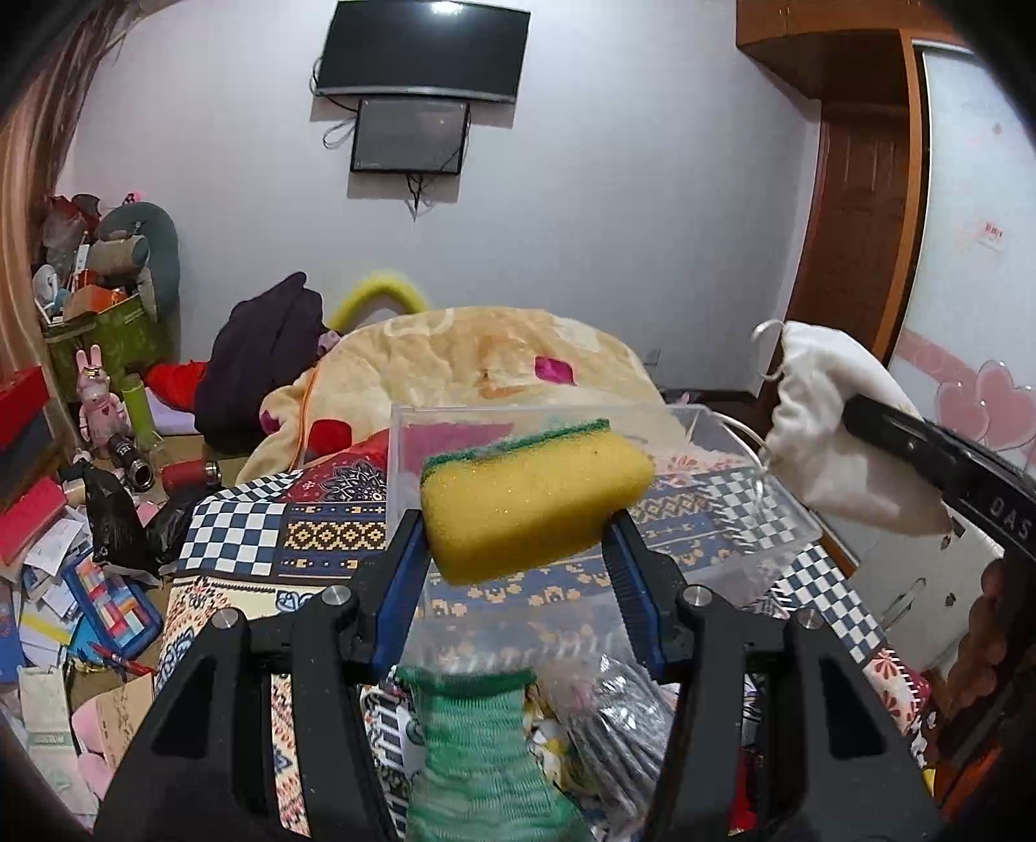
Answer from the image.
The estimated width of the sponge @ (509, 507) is 3.6cm.
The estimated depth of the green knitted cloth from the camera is 12.4cm.
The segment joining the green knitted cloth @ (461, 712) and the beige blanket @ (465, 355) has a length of 69.4cm.
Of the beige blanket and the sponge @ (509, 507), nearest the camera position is the sponge.
